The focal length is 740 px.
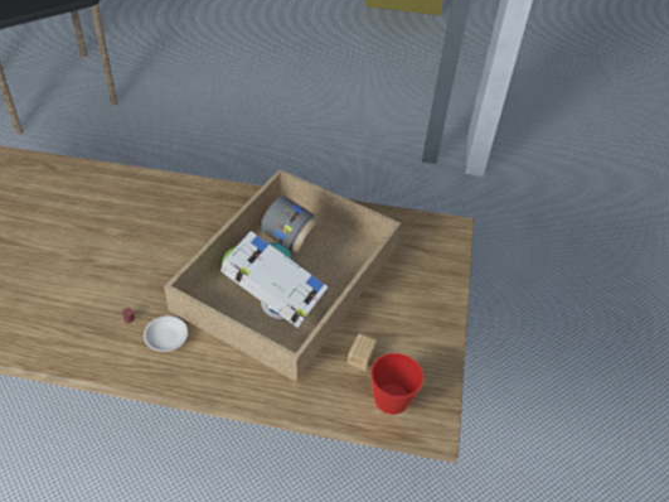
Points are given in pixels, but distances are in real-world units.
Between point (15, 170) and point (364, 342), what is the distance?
0.93m

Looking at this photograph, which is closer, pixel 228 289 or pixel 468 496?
pixel 228 289

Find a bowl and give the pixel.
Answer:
(165, 333)

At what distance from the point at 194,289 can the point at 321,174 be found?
1279mm

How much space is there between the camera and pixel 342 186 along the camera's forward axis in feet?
8.68

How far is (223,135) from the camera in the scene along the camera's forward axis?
279.9 cm

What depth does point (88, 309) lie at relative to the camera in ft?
4.68

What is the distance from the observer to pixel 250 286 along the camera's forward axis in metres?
1.39

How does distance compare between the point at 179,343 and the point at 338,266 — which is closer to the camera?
the point at 179,343

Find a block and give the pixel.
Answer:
(362,352)

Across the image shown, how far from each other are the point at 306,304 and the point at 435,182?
1.41 metres

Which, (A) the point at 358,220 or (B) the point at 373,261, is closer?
(B) the point at 373,261

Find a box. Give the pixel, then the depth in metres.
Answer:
(274, 279), 1.383 metres

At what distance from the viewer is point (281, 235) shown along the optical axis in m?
1.45

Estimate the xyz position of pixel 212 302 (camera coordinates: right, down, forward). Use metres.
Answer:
(-0.244, 0.102, 1.455)

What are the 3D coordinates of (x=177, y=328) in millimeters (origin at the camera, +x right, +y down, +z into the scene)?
(-304, 150, 1402)

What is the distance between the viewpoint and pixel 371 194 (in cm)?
262.1

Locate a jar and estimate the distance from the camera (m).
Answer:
(290, 225), 1.437 m

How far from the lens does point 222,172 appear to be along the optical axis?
2.66 m

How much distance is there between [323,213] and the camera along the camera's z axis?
1.63 metres

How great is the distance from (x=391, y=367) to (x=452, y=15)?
1382 mm
